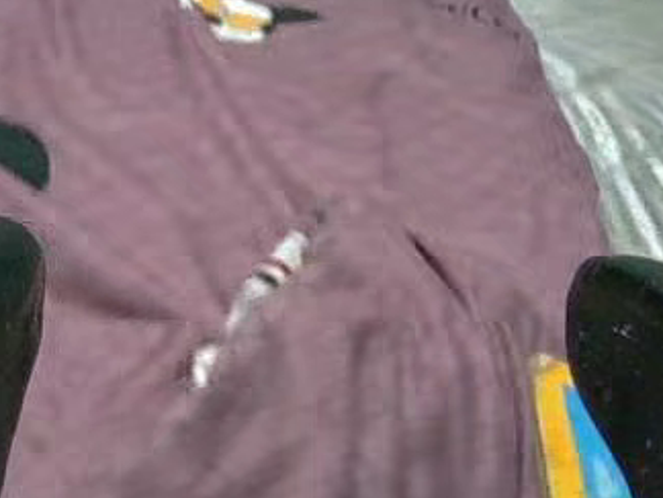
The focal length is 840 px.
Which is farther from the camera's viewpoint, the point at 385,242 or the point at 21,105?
the point at 21,105

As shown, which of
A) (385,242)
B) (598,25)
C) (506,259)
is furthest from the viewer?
(598,25)

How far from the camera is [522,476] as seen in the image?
35.3cm

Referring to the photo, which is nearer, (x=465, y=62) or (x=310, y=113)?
(x=310, y=113)

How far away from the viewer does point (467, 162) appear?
0.570 m

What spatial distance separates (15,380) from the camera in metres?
0.091

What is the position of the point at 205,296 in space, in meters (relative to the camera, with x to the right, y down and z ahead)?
(-0.062, 0.023, 0.405)

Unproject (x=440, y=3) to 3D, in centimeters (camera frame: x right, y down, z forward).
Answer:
(10.4, -23.6, 80.4)

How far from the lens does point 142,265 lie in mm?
412

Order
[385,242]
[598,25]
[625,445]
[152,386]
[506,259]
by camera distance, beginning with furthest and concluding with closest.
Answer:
[598,25] → [506,259] → [385,242] → [152,386] → [625,445]

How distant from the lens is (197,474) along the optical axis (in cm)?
25.4

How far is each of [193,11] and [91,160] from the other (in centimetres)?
23.7

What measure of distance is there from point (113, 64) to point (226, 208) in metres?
0.176

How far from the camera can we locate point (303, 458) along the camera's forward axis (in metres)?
0.273

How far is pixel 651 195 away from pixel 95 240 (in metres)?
0.434

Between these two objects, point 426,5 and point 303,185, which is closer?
point 303,185

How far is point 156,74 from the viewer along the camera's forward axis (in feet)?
1.890

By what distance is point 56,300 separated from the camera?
14.91 inches

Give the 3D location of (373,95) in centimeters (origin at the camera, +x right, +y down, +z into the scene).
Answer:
(3.0, -11.6, 62.9)

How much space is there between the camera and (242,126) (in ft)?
1.789

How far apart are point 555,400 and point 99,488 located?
22.9 cm

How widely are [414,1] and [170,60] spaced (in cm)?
29.4

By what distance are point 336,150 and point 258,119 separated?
0.057 m
